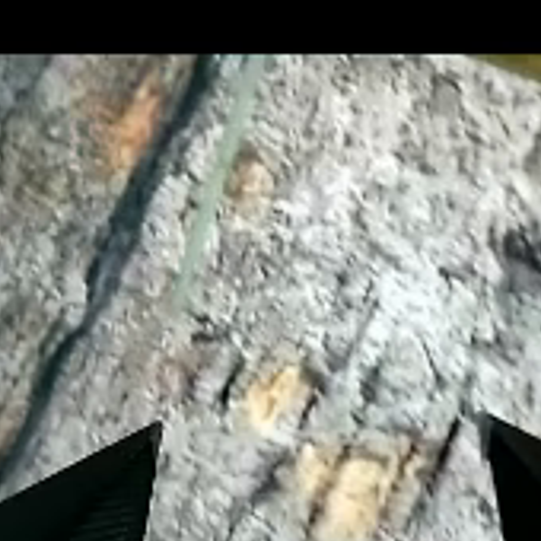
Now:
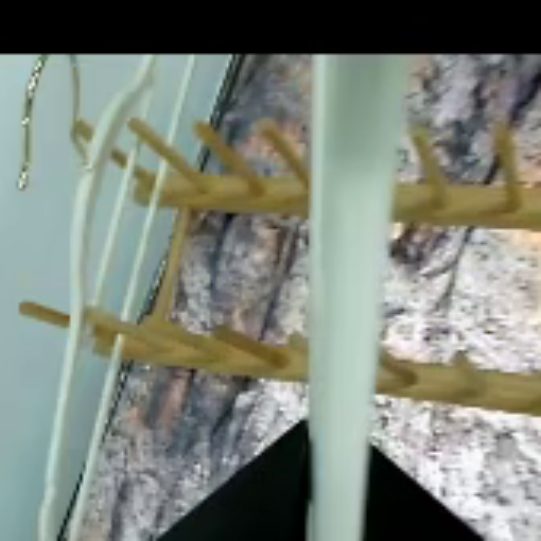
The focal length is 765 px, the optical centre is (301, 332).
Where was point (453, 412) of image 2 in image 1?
[444, 60]
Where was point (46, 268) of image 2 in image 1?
out of view
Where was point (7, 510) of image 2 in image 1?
out of view
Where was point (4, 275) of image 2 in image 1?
out of view
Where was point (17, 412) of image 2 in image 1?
out of view
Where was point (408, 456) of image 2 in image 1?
[376, 104]
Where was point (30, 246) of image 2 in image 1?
out of view
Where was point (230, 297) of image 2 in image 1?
out of view
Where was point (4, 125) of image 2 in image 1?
out of view
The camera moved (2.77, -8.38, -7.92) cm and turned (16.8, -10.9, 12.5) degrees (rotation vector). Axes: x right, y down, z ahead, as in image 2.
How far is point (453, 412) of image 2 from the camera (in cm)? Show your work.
In image 1: (444, 60)
Lens distortion: small
Corrected for the turn = (444, 60) rotated by (-16.8, 10.9, -12.5) degrees = (549, 248)
Parallax in y = 248 - 412 = -164 px
Pixels from centre = 248 - 332 = -84 px
Depth = (focal length * move down - pixels from centre * move ahead) / parallax = (765 * (-8.38) - (-84) * (-7.92)) / (-164) = (-6410.7 - 665.28) / (-164) = -7075.98 / (-164) = 43.1 cm
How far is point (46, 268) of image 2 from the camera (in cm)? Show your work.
In image 1: out of view, so can't triangulate
Estimated depth ≈ 55.7 cm
